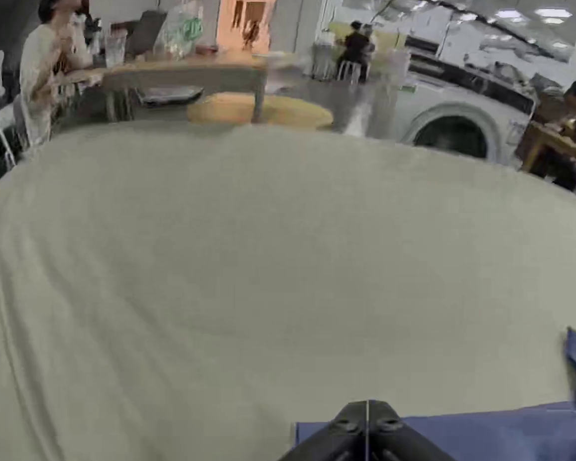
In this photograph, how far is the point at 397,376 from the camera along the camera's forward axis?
0.211 meters

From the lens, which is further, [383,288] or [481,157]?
[481,157]

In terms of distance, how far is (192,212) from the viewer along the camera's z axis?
40.4 centimetres

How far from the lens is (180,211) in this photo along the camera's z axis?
40.5cm

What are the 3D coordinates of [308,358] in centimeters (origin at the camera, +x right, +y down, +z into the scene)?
(1.5, 11.0, 22.9)

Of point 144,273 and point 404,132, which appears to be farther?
point 404,132

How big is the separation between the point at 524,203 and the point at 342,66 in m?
5.489

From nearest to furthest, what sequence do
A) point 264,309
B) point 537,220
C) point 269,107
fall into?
point 264,309
point 537,220
point 269,107

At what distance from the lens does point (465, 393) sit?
0.625 ft

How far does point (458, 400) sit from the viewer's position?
7.32 inches

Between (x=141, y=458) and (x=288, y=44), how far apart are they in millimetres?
6138

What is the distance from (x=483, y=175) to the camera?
2.144ft

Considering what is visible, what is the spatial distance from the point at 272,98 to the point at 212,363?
181.8 centimetres

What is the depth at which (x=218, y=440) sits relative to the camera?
0.560 feet

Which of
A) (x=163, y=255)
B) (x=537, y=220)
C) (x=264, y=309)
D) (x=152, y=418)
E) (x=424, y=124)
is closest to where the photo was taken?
(x=152, y=418)

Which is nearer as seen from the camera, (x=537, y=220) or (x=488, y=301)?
(x=488, y=301)

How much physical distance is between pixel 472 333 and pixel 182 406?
29.4cm

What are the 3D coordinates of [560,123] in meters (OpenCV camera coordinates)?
(1.477, -0.724, 1.045)

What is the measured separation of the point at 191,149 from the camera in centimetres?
60.2

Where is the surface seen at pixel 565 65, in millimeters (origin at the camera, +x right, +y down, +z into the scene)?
(5508, -4095, 3460)

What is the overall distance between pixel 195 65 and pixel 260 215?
0.633 metres

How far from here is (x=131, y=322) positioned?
25.1 centimetres

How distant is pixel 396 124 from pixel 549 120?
1.056 meters
